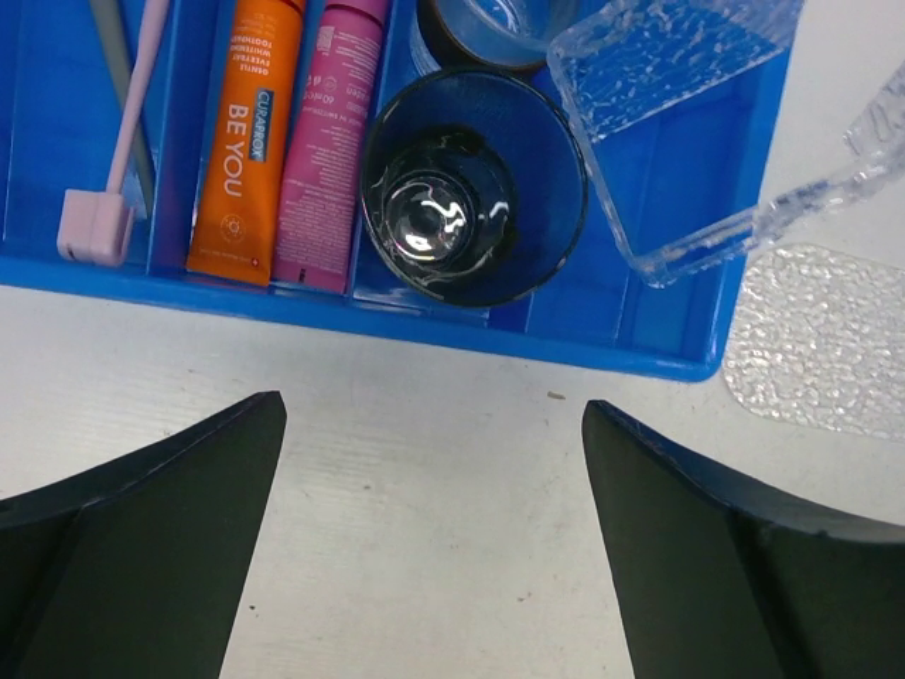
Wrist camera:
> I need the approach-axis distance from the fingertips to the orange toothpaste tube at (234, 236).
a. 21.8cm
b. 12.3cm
b
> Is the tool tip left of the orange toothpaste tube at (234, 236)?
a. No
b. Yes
a
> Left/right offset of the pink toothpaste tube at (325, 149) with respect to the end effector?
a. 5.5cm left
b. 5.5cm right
a
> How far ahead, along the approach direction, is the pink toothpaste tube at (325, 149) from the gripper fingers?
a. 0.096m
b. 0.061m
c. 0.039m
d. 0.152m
d
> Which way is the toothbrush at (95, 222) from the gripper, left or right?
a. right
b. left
b
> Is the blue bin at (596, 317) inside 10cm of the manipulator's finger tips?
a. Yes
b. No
b
